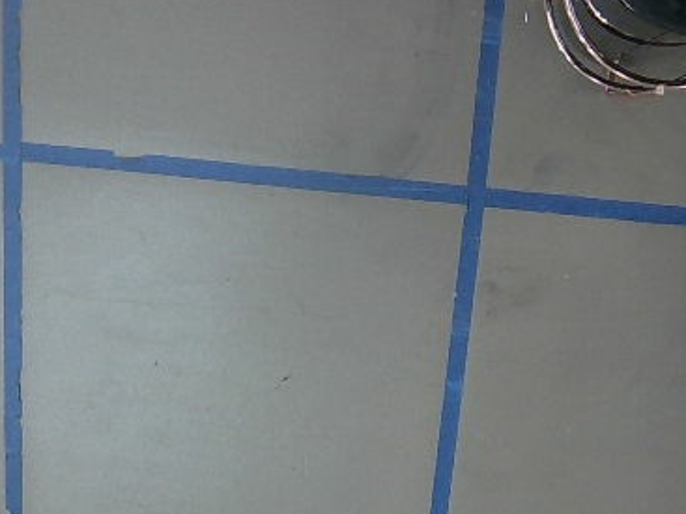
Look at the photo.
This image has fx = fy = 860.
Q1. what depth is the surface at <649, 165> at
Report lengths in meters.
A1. That's 0.433 m.

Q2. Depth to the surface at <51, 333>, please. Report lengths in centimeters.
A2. That's 49.5 cm.

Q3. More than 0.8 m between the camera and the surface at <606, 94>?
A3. No

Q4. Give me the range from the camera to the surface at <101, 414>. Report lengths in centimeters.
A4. Its depth is about 49.9 cm.

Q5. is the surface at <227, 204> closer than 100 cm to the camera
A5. Yes

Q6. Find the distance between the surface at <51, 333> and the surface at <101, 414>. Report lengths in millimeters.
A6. I get 52 mm.

